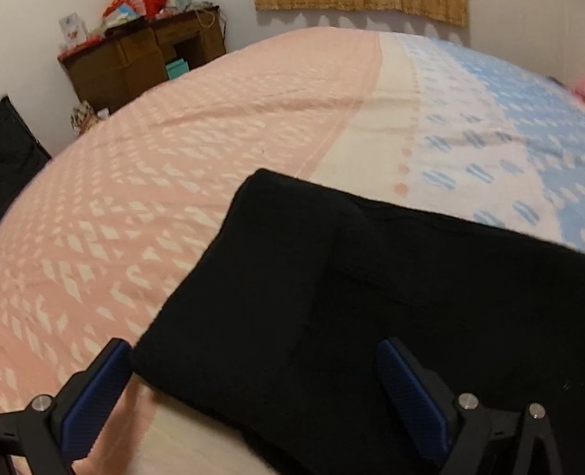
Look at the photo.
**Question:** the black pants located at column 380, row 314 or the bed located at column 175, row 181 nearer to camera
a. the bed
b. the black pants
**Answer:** b. the black pants

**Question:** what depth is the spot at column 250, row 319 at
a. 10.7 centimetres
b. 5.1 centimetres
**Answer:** a. 10.7 centimetres

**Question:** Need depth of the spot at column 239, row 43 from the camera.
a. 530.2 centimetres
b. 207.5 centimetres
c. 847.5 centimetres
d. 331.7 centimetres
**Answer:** b. 207.5 centimetres

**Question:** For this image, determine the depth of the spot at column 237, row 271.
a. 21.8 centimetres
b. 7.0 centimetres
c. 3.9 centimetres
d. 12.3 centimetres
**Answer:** d. 12.3 centimetres

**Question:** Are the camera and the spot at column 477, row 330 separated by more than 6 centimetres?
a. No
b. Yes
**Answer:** b. Yes

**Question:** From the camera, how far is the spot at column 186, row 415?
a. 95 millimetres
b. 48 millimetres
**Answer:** a. 95 millimetres

